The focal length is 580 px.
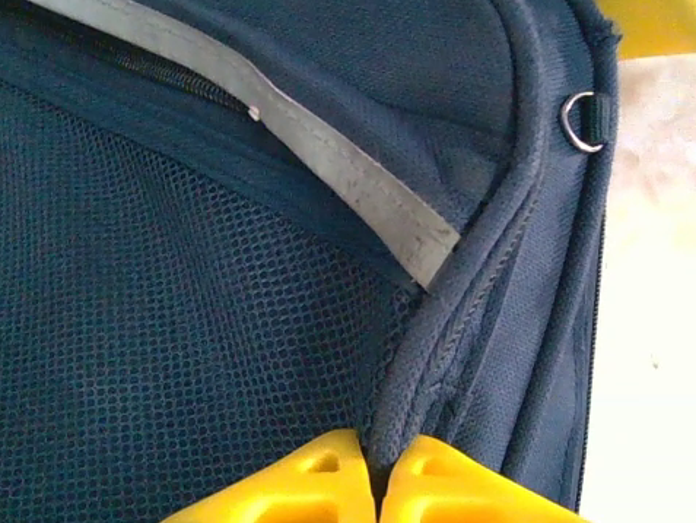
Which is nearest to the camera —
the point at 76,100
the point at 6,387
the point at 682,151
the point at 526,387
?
the point at 526,387

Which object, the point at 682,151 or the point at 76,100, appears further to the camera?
the point at 682,151

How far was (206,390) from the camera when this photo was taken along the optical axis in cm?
12.3

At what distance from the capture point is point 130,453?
4.78 inches

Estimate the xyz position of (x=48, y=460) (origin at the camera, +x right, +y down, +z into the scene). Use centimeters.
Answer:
(-6.5, 4.3, 12.7)

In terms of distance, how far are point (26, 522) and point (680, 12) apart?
0.606 ft

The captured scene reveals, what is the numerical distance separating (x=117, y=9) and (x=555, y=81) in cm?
11.2

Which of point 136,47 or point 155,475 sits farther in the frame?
point 136,47

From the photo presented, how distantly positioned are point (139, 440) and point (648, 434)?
0.194 metres

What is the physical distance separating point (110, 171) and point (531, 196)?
11.1cm

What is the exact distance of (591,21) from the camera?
121mm

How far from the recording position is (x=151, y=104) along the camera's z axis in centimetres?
15.6

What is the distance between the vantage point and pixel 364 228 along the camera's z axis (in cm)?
11.9

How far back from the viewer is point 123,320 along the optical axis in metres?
0.137

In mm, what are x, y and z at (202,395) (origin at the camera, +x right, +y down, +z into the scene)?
(-31, 28, 123)

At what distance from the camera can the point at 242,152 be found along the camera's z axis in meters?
0.140

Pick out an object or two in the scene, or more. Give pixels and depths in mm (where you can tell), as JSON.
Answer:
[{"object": "bag", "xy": [136, 346], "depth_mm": 132}, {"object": "small D-ring", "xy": [582, 121]}]

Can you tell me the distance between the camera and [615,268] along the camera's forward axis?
0.246 m
